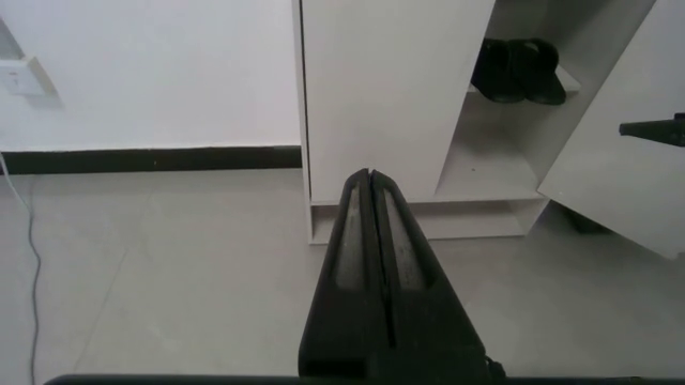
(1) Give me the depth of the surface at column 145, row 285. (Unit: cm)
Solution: About 75.0 centimetres
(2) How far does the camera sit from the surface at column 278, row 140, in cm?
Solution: About 93.5 centimetres
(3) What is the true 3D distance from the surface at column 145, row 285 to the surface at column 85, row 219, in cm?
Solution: About 26.4 centimetres
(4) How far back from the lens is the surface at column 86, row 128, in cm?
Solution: About 86.4 centimetres
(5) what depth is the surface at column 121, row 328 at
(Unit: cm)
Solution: About 68.7 centimetres
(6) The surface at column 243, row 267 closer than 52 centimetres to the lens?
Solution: No
